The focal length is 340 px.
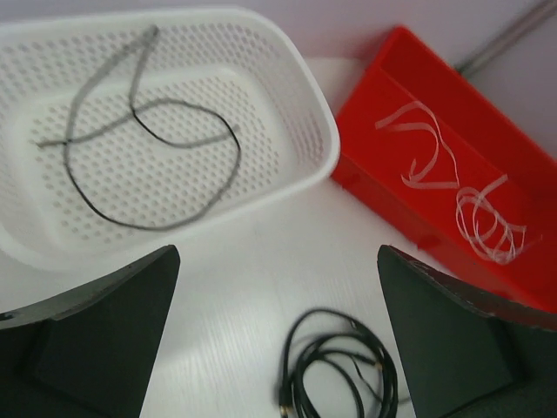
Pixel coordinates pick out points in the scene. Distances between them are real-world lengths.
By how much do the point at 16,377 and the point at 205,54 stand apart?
454 mm

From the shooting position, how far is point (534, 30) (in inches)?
24.28

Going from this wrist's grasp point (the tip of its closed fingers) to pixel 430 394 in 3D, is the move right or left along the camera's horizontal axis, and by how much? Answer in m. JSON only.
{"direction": "right", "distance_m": 0.046}

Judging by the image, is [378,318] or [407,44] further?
[407,44]

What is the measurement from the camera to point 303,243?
446mm

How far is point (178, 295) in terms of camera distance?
1.214 ft

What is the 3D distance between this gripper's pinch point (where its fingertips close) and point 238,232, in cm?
27.3

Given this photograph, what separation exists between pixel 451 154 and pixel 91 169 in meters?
0.561

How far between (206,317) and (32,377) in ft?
1.056

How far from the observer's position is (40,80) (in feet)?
1.167

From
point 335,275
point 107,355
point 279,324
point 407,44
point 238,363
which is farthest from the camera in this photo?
point 407,44

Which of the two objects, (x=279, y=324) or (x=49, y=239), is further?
(x=279, y=324)

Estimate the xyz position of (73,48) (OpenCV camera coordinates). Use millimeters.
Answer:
(-214, -171, 348)

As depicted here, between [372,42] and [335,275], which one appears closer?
[335,275]

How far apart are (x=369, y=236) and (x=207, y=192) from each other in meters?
0.235

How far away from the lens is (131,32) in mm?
368

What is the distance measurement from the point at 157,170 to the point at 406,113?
0.428 meters

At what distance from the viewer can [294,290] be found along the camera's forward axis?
0.421m

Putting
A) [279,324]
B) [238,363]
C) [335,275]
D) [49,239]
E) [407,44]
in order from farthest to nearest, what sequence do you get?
[407,44] > [335,275] > [279,324] > [238,363] > [49,239]

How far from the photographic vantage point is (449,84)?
57.1 cm

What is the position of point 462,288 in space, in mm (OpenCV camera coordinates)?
(51, 21, 95)

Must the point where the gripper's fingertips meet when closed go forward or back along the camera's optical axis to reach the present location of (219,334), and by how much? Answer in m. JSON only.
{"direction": "forward", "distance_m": 0.224}

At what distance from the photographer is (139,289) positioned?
0.110 metres

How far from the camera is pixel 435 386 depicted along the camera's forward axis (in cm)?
9.6

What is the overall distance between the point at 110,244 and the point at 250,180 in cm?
18.0

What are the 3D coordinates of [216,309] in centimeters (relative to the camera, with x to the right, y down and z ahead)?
(-7.2, 10.6, 38.0)

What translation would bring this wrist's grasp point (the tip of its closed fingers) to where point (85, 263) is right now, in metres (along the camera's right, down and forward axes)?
(-0.155, 0.022, 0.124)
